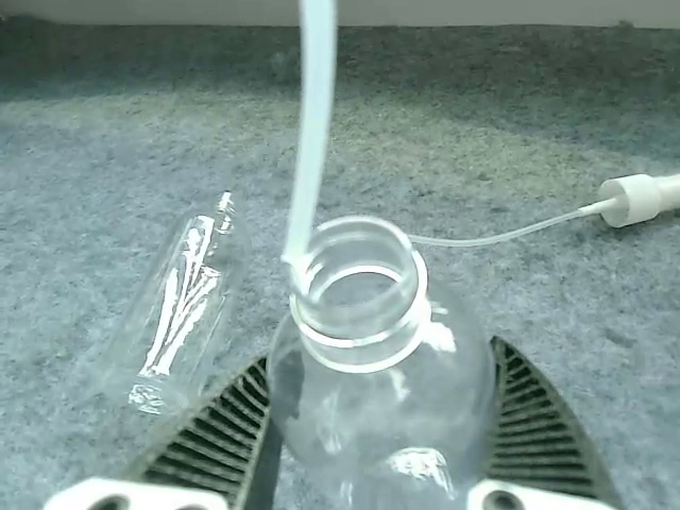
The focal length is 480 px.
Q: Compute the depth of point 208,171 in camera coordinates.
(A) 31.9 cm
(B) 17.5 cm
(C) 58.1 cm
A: (A)
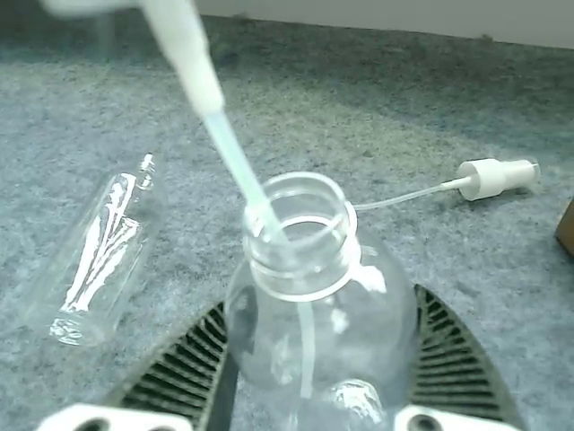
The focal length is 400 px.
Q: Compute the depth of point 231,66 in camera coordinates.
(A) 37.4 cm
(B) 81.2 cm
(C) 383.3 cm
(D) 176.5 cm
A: (A)
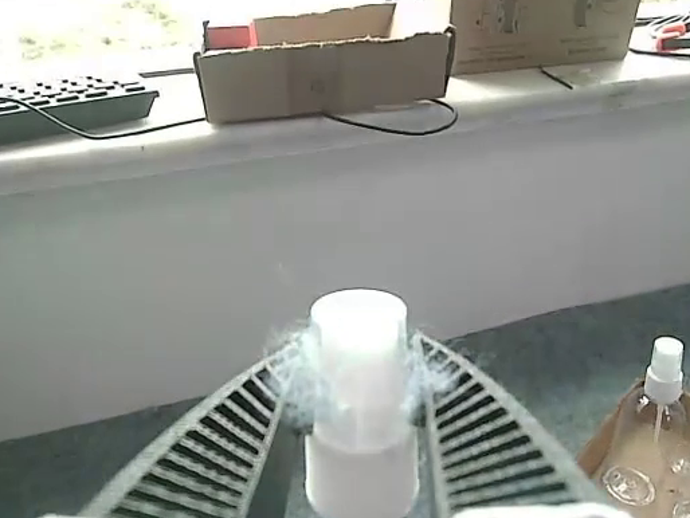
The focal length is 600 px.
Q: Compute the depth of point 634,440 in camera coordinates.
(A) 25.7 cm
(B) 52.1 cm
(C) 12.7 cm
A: (B)
